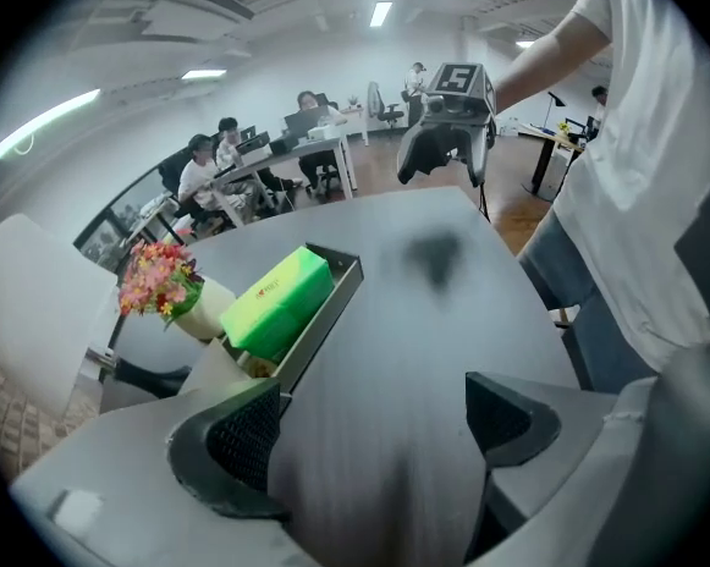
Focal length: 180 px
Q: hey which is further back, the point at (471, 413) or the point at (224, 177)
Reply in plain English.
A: It's the point at (224, 177).
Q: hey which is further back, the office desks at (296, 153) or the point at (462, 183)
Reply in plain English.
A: It's the point at (462, 183).
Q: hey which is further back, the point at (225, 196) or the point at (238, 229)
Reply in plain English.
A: It's the point at (225, 196).
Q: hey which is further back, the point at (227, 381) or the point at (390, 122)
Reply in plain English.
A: It's the point at (390, 122).
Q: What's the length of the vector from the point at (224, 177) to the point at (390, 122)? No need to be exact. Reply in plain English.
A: Just about 156 inches.
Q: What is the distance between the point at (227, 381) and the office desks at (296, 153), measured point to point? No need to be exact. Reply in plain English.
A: About 54 inches, straight-line.
